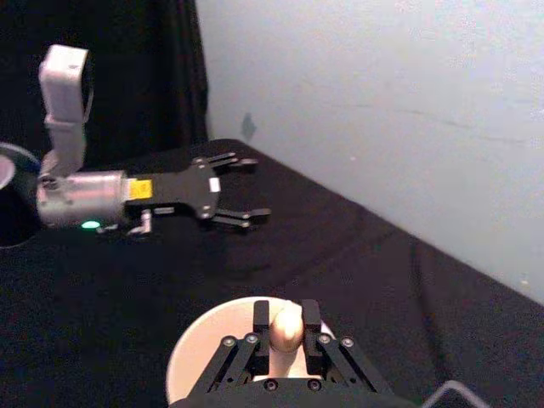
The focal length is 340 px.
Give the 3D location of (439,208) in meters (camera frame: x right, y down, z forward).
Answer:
(0.238, 0.006, 0.468)

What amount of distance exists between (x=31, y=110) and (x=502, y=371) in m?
0.990

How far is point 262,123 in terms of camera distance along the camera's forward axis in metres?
0.768

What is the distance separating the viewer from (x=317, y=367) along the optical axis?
13.4 centimetres

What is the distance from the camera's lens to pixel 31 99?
2.535 ft

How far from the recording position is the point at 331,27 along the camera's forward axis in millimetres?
522

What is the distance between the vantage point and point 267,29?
2.132 ft

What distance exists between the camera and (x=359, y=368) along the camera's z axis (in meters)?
0.120

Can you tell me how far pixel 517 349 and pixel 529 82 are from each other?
0.273 metres

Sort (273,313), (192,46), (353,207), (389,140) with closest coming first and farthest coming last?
1. (273,313)
2. (389,140)
3. (353,207)
4. (192,46)

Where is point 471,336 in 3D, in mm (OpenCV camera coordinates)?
(212, 140, 351)

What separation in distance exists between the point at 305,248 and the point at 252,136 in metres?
0.415

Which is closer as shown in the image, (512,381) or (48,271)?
(512,381)

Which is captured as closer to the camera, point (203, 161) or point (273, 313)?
point (273, 313)

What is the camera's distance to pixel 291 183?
0.659m

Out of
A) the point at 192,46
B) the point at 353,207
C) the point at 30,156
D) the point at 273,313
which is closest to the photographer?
the point at 273,313

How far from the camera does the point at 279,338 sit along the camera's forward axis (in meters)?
0.145

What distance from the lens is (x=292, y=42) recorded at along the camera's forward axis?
23.77 inches

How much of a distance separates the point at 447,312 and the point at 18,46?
0.949 metres

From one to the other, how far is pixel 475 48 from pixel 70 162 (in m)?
0.433

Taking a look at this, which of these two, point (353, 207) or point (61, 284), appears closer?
point (61, 284)

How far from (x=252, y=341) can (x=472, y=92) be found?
1.303 feet

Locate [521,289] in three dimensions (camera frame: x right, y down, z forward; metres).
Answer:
(0.311, 0.106, 0.410)
